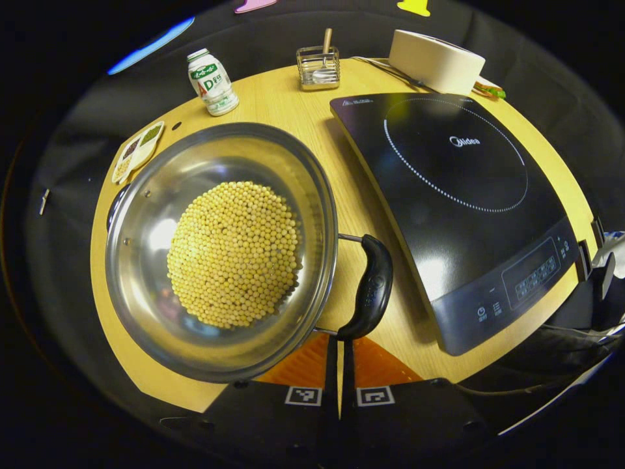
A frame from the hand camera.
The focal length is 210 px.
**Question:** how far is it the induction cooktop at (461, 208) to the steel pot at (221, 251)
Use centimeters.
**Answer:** My estimate is 25.3 centimeters.

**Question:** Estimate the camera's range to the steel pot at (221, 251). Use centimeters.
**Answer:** 21.9 centimeters or so.

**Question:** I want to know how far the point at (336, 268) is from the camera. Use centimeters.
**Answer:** It's 20.5 centimeters away.

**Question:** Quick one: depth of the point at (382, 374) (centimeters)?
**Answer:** Around 7.3 centimeters.

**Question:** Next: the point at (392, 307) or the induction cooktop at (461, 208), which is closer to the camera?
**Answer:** The induction cooktop at (461, 208), by the look of it.

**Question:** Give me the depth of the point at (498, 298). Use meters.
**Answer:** 0.125 meters.

